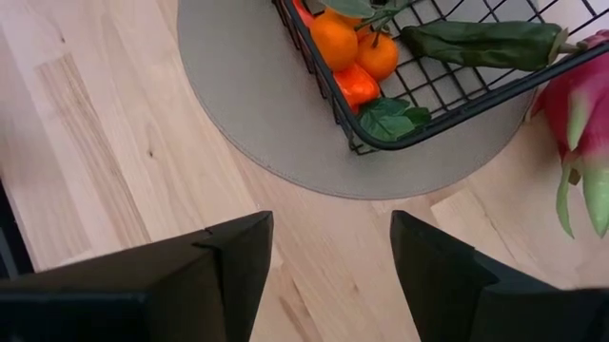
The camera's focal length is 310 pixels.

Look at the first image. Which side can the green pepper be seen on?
right
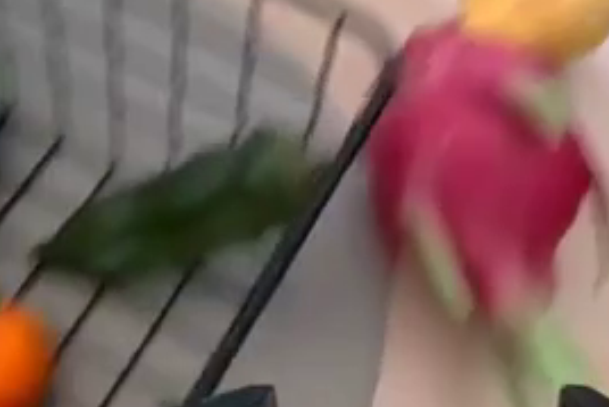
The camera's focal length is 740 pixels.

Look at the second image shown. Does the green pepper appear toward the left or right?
left
